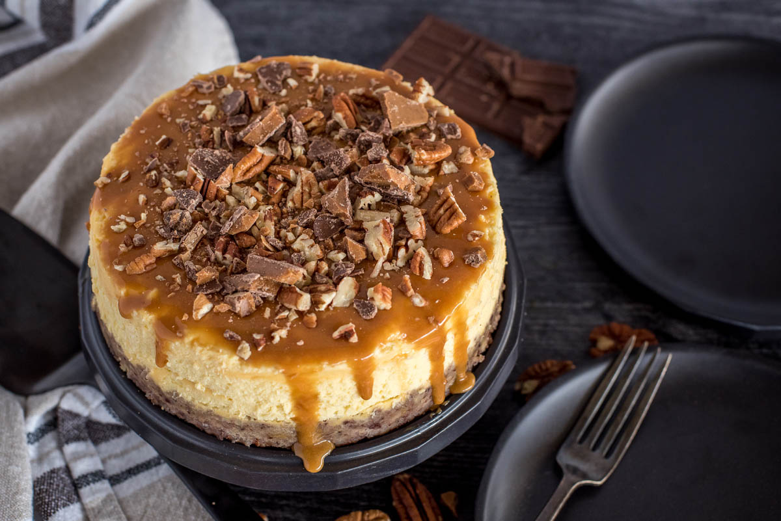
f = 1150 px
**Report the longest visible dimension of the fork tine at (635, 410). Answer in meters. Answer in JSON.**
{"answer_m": 0.051}

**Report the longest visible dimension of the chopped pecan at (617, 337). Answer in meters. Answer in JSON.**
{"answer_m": 0.032}

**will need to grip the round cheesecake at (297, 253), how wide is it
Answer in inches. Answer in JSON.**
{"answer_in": 6.3}

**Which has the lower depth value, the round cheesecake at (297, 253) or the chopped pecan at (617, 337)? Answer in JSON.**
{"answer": "round cheesecake"}

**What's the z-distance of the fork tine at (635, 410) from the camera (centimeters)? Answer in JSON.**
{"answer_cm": 50.1}

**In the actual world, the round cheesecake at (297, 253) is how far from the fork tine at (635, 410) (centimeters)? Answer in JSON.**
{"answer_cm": 16.9}

